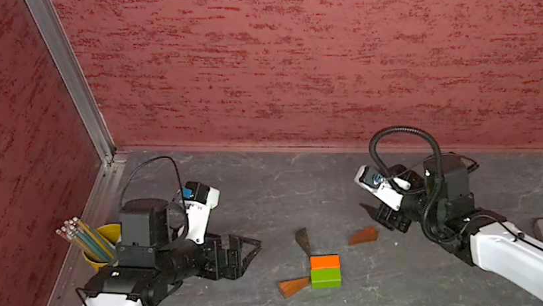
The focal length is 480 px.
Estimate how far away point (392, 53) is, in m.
1.034
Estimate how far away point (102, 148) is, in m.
1.235
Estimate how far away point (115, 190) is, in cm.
115.2
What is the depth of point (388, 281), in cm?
100.3
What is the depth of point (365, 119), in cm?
118.2
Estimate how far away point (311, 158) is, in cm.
121.7
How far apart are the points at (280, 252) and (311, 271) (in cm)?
10.0
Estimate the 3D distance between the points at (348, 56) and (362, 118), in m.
0.180
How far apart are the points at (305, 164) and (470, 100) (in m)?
0.426
